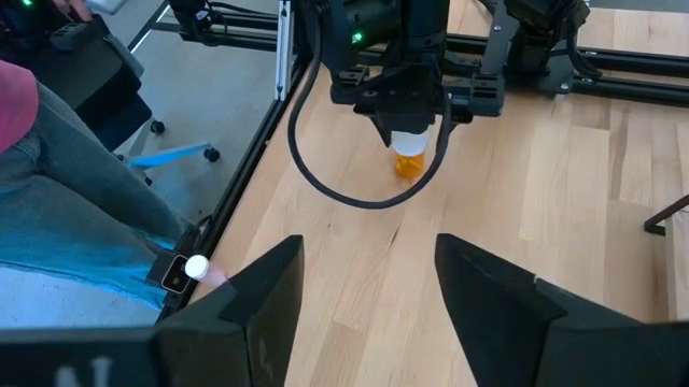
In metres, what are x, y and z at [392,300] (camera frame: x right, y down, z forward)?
(0.057, 0.135, 0.416)

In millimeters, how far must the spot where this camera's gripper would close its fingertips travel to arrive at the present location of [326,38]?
232

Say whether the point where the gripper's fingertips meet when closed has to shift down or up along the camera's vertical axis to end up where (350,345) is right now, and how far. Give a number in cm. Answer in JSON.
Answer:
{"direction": "down", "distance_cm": 16.4}

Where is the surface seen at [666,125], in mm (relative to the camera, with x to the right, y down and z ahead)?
(432, -84, 460)

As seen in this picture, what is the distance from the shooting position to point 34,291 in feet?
4.707

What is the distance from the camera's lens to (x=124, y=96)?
3.559ft

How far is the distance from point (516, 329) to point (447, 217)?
0.395m

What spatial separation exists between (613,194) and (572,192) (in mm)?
47

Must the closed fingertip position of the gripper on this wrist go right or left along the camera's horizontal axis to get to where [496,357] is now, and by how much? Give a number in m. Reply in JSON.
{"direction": "right", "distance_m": 0.024}

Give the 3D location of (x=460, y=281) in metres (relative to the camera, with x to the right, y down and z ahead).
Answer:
(0.032, 0.025, 0.095)

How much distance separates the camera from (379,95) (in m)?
0.337

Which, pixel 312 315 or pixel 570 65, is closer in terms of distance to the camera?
pixel 312 315

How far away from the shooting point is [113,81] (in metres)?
1.040

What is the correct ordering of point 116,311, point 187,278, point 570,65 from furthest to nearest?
point 116,311, point 570,65, point 187,278

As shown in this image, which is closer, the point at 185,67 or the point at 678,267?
the point at 678,267

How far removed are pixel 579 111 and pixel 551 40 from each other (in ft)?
0.376

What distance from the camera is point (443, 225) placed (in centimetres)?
44.9

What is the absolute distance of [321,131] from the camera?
55.5 centimetres

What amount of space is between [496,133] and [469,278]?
0.462 m

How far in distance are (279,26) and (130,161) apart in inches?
50.06

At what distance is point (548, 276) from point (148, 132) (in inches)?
75.71

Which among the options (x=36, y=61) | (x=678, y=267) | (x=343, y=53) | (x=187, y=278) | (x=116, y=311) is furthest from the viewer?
(x=116, y=311)

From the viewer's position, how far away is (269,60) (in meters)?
1.915

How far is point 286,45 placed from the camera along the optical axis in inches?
22.56

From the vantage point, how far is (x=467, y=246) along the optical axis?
0.095m

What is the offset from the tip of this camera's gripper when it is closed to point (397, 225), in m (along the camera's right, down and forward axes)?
(0.060, 0.031, 0.350)

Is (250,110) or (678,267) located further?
(250,110)
